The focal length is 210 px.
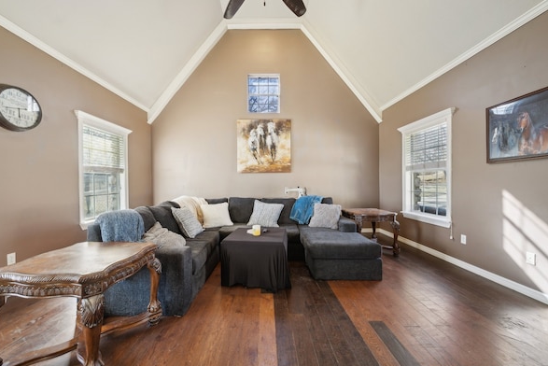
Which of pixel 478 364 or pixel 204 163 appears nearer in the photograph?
pixel 478 364

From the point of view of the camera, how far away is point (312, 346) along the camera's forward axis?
4.96ft

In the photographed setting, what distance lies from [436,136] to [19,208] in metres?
5.38

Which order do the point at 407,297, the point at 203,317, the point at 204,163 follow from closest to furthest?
1. the point at 203,317
2. the point at 407,297
3. the point at 204,163

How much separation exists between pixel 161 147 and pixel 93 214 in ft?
6.23

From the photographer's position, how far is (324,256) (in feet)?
8.47

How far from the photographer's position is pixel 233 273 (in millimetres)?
2368

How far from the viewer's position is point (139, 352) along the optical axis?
1.42 m

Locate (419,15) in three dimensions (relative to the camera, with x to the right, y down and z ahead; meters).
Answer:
(1.85, -2.14, 2.85)

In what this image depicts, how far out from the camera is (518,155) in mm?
2330

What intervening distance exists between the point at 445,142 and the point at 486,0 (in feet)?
5.29

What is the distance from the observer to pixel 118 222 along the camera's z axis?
1776 mm

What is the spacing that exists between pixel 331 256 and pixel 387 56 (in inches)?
132

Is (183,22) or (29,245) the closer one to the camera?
(29,245)

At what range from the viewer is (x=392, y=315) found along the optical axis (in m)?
1.91

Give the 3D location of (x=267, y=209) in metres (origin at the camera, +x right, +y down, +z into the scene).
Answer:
(-0.13, 0.47, 3.78)

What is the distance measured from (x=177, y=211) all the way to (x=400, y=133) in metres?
4.13

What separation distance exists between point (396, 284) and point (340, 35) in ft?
13.6

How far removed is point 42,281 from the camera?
1.01 m

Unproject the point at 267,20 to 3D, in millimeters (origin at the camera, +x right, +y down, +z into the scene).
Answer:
(-157, -3359, 4444)

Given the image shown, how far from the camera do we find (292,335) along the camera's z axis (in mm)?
1619

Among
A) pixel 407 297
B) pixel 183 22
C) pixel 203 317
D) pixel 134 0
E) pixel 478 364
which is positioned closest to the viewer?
pixel 478 364

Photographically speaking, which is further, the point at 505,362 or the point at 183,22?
the point at 183,22
